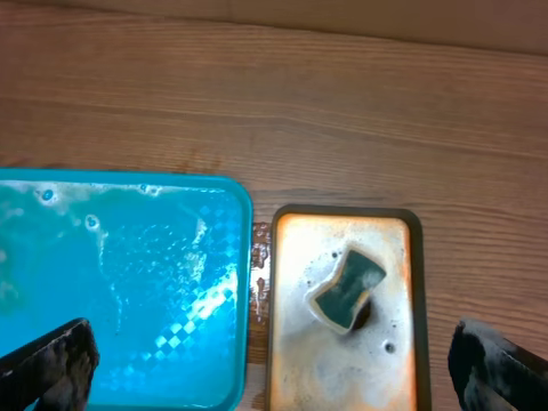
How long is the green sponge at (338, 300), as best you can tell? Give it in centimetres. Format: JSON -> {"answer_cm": 9.2}
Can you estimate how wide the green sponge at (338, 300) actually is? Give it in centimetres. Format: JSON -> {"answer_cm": 4.9}
